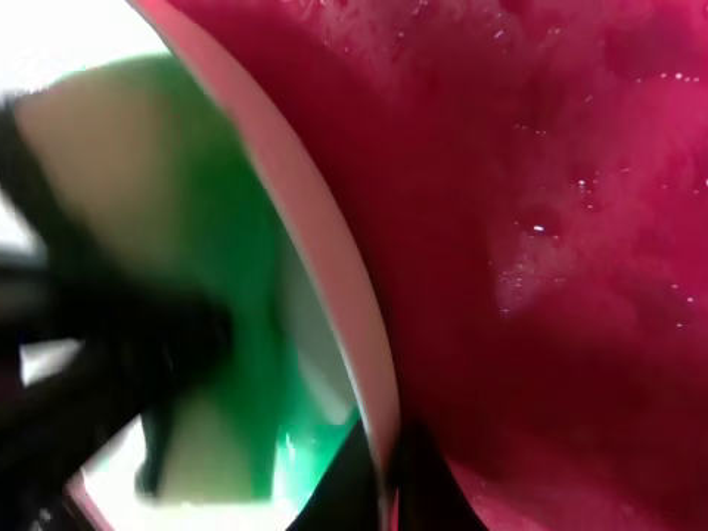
> Depth reading at the point at (x=418, y=339)? Answer in a sentence.
That's 9.0 centimeters.
> Between the point at (x=469, y=99) and the point at (x=42, y=425), how far is it? Tell me briefly.
9.2 centimeters
> Is the point at (x=469, y=99) more in the foreground than the point at (x=239, y=388)?
yes
> what depth is the point at (x=527, y=226) at
Tell me briefly.
Estimated at 6.8 centimeters.
> Looking at this photo, what's the depth of the point at (x=514, y=44)? Answer in a sentence.
Its depth is about 6.2 centimeters.
